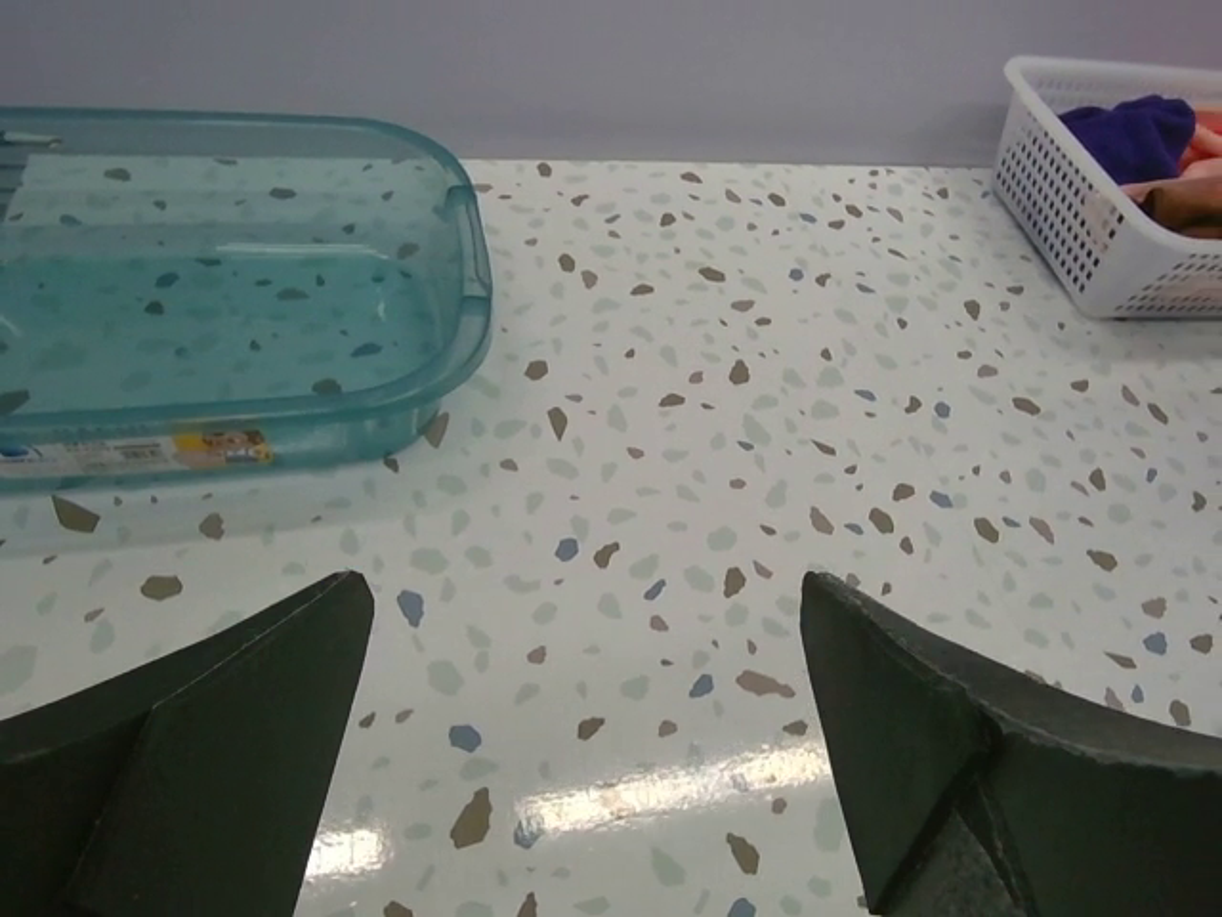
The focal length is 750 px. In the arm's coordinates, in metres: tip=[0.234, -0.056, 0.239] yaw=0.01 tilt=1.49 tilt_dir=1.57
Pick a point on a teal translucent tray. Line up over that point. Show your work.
Teal translucent tray: pixel (239, 291)
Where the gripper would land: (532, 827)
Gap right in the picture ≈ -0.216 m
Gap up in the picture ≈ 0.321 m
Picture right, in the arm's axes = (cos(yaw), sin(yaw)) = (cos(0.01), sin(0.01)) = (1.000, 0.010)
Picture up, in the arm's axes = (-sin(yaw), cos(yaw)) = (-0.010, 1.000)
Move = gap right × picture right + gap up × picture up = -0.216 × (1.000, 0.010) + 0.321 × (-0.010, 1.000) = (-0.219, 0.319) m
New position = tip + move = (0.234, -0.056) + (-0.219, 0.319) = (0.015, 0.263) m
Distance to move = √((-0.219)² + 0.319²) = 0.387 m
Lined up already (within 0.02 m)? 0.387 ≥ 0.02, so no
